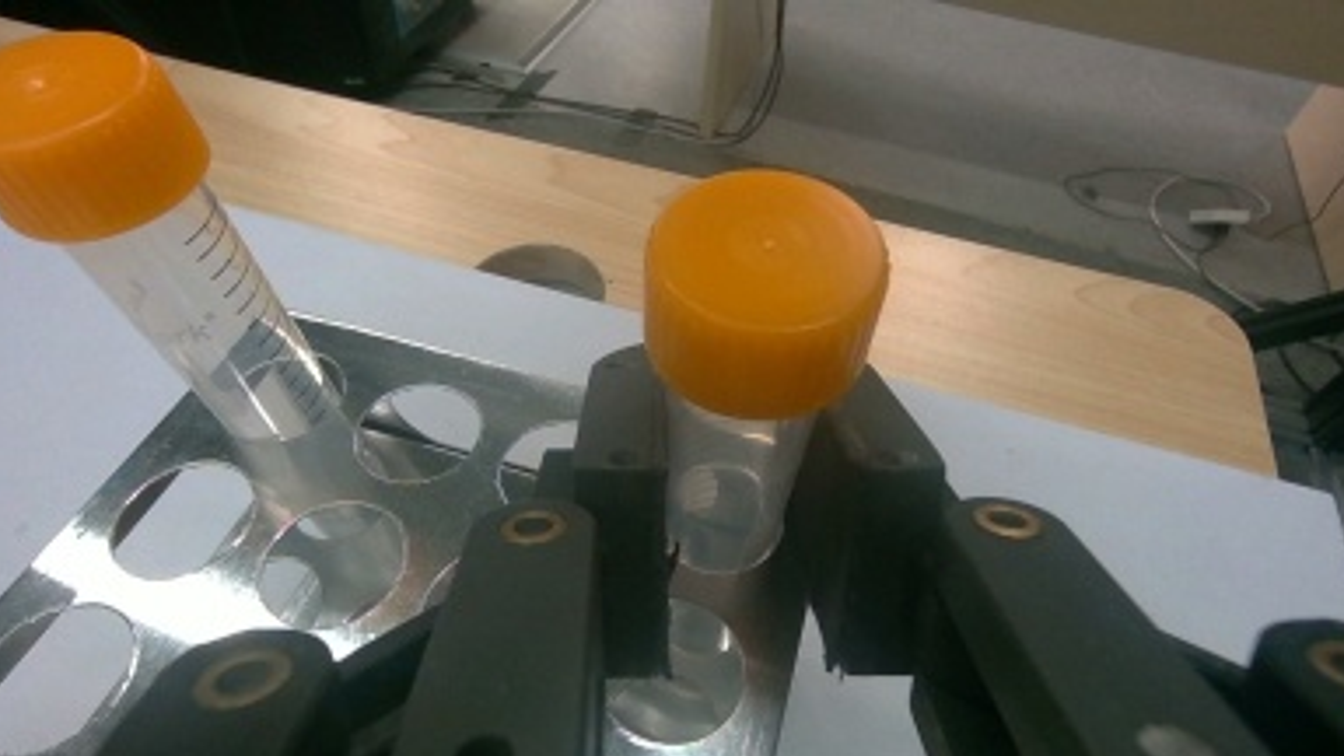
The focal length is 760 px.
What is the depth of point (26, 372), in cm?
21.1
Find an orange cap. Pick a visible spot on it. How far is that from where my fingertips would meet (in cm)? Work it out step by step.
Where the fingertips would meet: at (732, 464), depth ≈ 11.2 cm
Orange cap: at (68, 131), depth ≈ 7.0 cm
Forward = object depth − fingertip depth = 7.0 − 11.2 = -4.2 cm
Right of the fingertips ≈ -6.5 cm
Down from the fingertips ≈ -3.3 cm
Total distance = √(forward² + right² + down²) = √((-4.2)² + (-6.5)² + (-3.3)²) = 8.4 cm
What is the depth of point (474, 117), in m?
1.504
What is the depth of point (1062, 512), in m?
0.201
